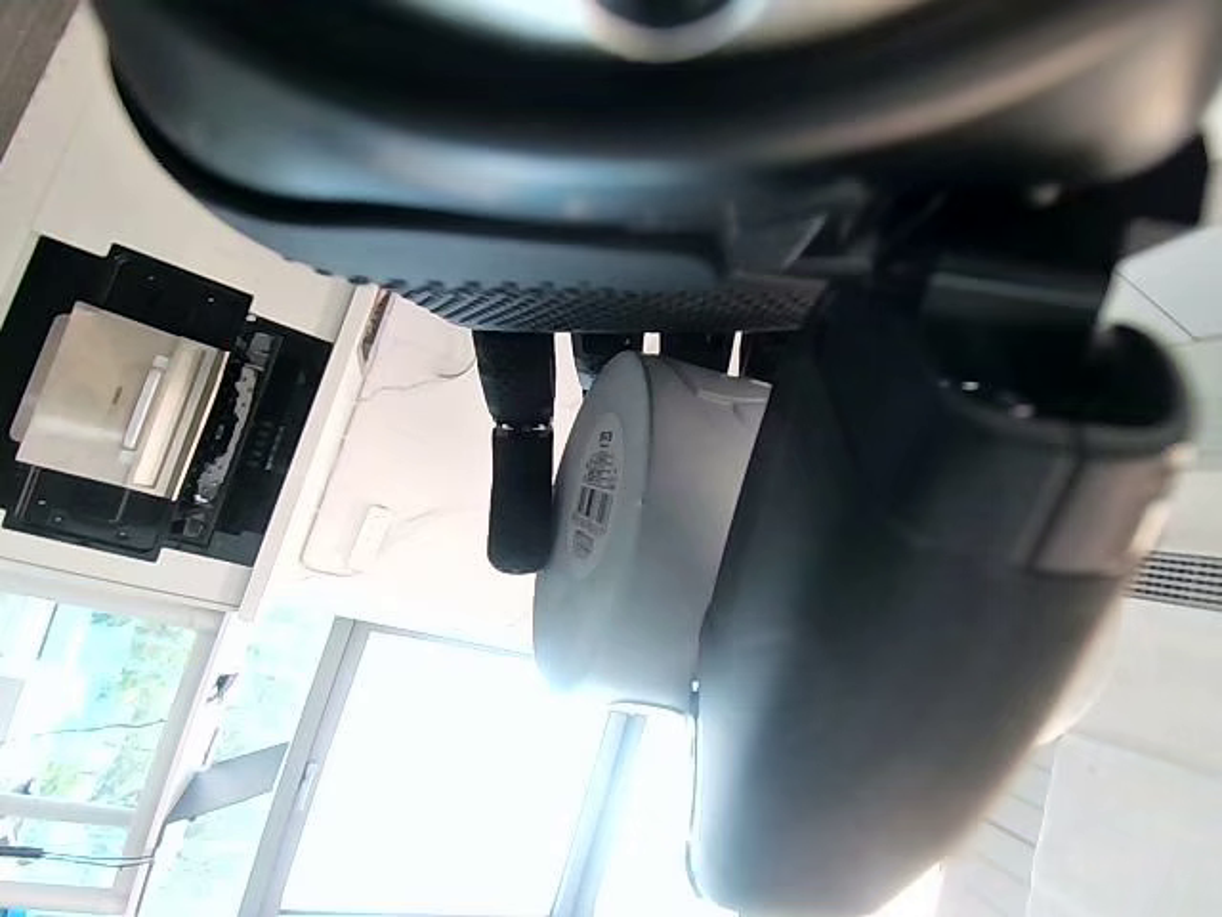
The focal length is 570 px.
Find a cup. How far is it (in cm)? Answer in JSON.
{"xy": [640, 554], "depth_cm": 9.2}
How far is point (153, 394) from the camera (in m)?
0.972
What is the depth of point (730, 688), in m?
0.062
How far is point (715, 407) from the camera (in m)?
0.100
